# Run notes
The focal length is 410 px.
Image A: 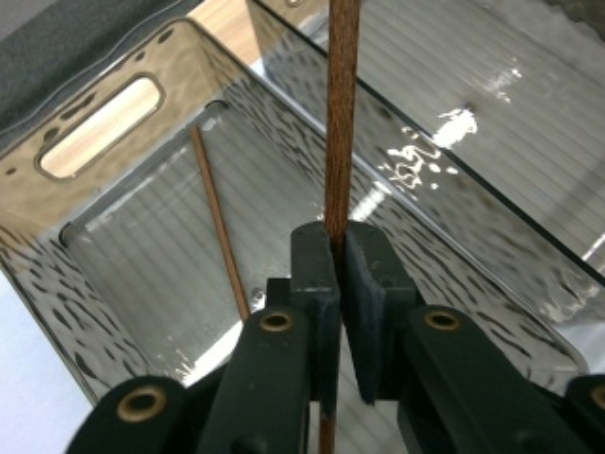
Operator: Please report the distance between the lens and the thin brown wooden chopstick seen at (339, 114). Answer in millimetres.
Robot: 78 mm.
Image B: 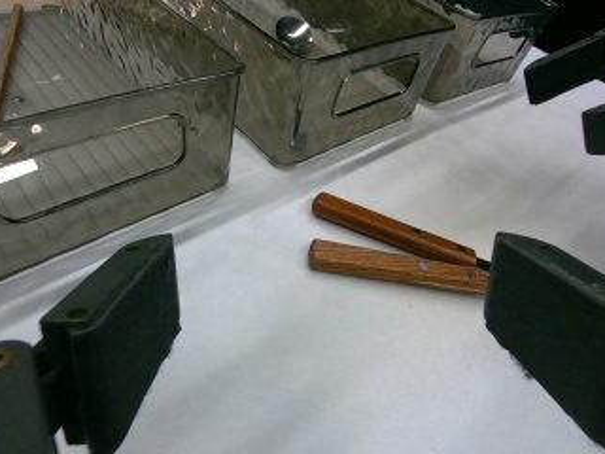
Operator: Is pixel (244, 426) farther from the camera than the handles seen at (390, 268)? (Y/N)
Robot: N.
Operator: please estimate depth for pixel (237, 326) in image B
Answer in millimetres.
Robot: 190 mm.
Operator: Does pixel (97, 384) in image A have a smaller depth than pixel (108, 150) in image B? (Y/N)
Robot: Y.
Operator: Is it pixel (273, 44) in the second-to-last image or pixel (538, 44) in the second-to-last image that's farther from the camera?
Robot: Pixel (538, 44) in the second-to-last image.
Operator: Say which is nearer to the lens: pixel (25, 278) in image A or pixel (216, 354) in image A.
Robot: Pixel (25, 278) in image A.
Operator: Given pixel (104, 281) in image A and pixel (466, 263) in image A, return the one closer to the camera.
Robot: Pixel (466, 263) in image A.
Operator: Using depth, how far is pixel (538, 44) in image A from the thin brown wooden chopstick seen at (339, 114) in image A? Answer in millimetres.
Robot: 280 mm.
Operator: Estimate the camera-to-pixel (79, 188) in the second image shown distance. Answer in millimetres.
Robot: 223 mm.
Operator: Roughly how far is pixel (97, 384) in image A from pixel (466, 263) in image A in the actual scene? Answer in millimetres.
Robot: 167 mm.
